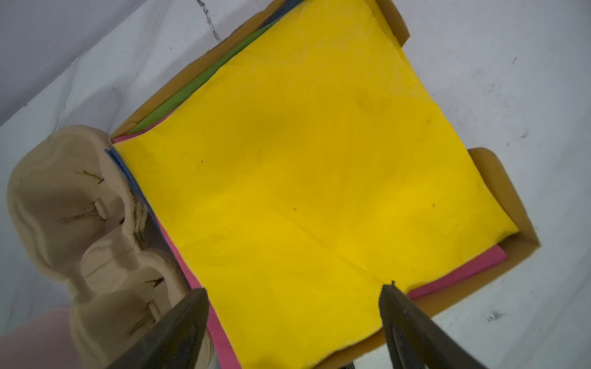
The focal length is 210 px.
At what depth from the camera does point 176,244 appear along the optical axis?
0.151m

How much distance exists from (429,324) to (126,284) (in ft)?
0.677

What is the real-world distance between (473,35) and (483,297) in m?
0.208

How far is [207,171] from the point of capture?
0.490ft

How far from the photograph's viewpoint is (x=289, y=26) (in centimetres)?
14.1

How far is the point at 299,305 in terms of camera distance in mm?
142

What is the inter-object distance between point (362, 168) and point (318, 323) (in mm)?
101

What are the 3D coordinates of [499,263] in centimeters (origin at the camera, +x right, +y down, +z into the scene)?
(12.9, 4.8, 12.9)

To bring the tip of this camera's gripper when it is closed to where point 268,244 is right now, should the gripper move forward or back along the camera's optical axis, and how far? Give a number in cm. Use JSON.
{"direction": "forward", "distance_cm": 5.0}

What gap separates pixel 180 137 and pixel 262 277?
111 millimetres

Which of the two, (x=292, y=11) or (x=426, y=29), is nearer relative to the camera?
(x=292, y=11)

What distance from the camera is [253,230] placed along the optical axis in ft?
0.482

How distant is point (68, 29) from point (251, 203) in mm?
271

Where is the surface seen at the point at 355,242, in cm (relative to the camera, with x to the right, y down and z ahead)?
(4.2, 3.9, 13.8)

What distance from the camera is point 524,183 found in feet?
0.562

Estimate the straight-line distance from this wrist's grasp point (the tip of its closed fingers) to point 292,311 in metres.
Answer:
0.057

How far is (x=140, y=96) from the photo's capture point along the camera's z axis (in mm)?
210

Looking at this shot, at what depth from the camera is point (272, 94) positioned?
0.468 feet

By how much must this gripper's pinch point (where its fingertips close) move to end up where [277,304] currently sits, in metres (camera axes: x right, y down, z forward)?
(-0.010, 0.029, 0.048)

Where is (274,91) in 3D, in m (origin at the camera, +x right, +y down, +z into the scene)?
(-0.012, -0.057, 0.142)

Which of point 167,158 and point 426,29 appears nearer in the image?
point 167,158

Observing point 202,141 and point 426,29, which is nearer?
point 202,141

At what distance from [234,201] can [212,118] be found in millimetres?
57

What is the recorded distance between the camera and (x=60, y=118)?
0.221 meters

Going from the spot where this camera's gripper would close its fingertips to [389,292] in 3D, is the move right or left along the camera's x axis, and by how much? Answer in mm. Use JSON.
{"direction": "right", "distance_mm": 41}
